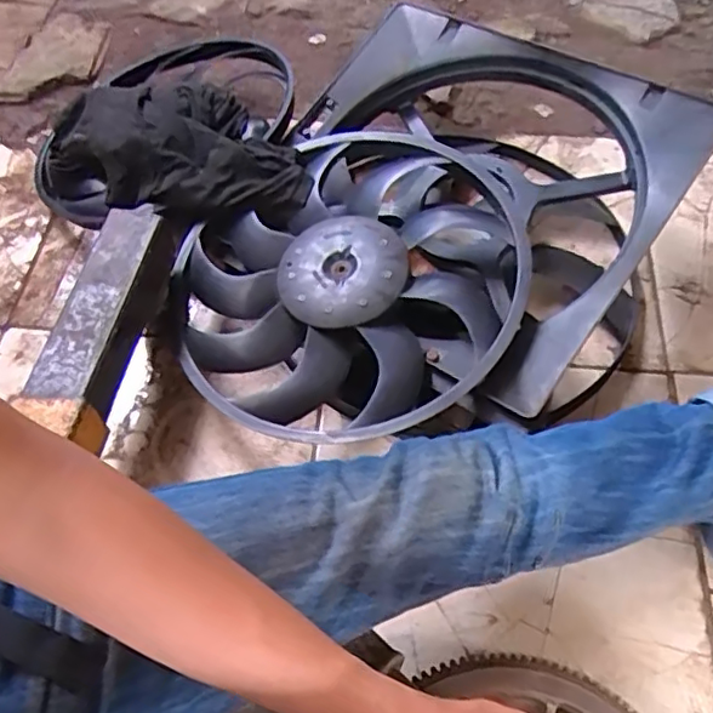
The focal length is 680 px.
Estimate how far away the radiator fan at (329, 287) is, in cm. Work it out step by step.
Edges: (172, 287), (529, 287)
Actual size ~ 40.2 cm
Size in the image = 529 - 172 = 357 px
Distance from the camera = focal length * actual size / size in the image = 680 * 40.2 / 357 = 76.6 cm
